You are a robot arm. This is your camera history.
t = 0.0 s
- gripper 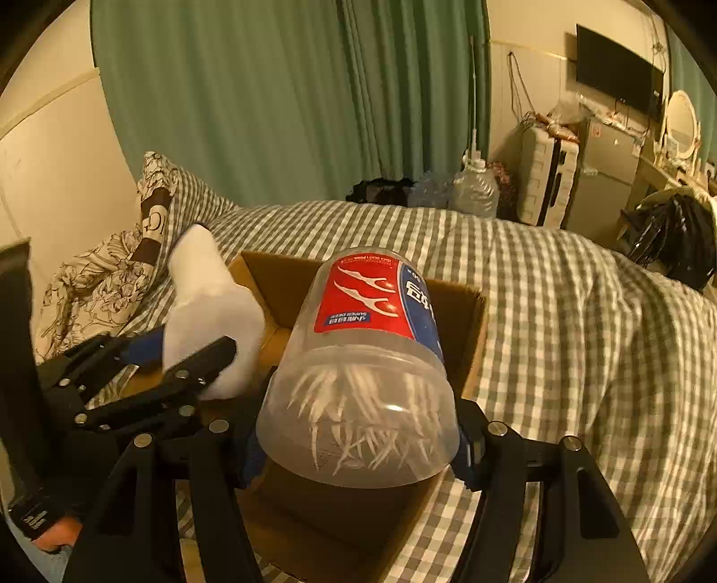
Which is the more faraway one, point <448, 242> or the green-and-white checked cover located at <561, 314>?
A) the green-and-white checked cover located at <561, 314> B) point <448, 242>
B) point <448, 242>

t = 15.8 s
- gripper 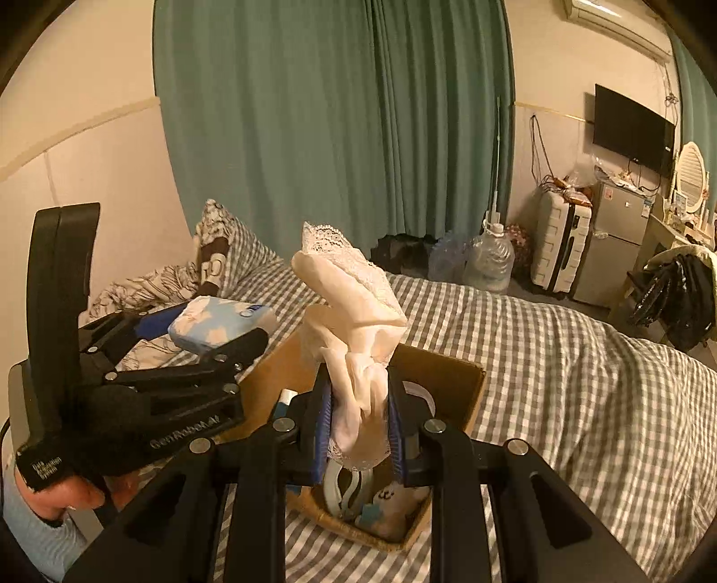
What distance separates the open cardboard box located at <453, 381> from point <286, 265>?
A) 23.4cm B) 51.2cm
B) 51.2cm

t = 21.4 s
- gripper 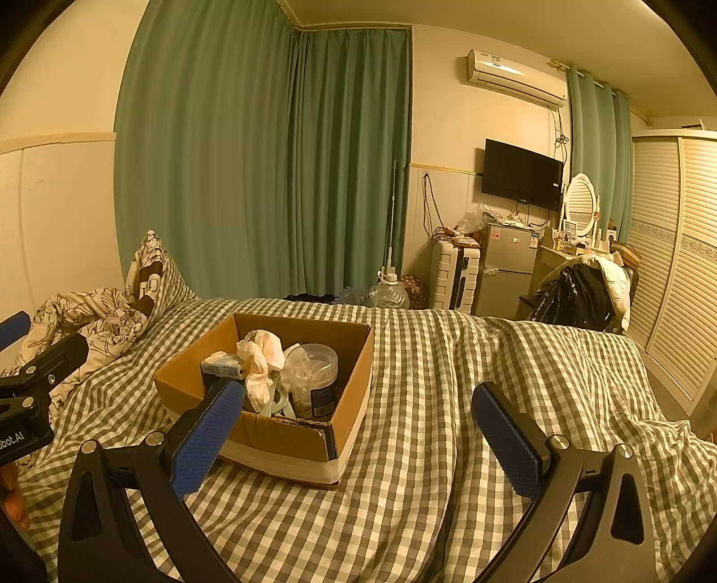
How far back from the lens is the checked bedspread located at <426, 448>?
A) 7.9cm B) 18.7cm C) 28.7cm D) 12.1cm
C) 28.7cm

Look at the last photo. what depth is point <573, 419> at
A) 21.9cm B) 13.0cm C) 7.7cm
A) 21.9cm

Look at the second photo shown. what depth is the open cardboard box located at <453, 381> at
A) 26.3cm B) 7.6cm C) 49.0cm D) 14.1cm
A) 26.3cm

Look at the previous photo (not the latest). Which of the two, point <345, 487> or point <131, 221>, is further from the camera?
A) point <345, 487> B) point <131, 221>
B) point <131, 221>

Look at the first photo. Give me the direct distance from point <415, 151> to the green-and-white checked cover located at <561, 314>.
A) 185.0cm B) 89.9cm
A) 185.0cm

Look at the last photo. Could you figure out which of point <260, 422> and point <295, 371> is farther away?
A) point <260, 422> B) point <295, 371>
B) point <295, 371>

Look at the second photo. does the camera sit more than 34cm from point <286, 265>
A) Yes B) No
A) Yes

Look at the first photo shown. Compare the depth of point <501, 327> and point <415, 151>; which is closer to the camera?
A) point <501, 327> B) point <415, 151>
A) point <501, 327>

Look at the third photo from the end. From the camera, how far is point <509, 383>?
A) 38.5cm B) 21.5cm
B) 21.5cm

